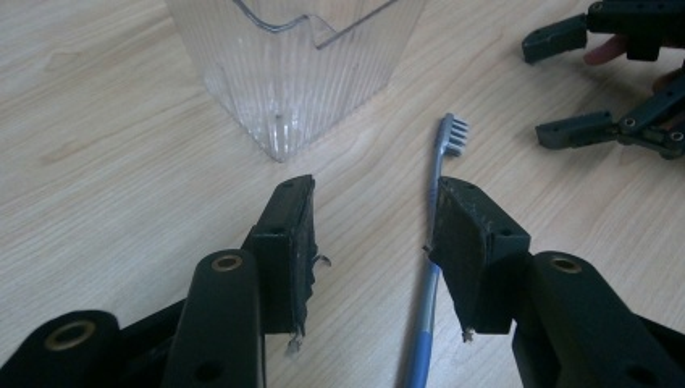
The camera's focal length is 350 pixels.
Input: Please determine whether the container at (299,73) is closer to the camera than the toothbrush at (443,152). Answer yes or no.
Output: yes
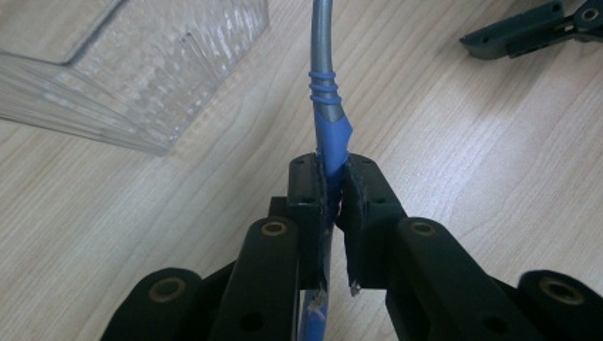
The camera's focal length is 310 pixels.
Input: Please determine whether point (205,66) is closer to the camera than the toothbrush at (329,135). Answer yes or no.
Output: no
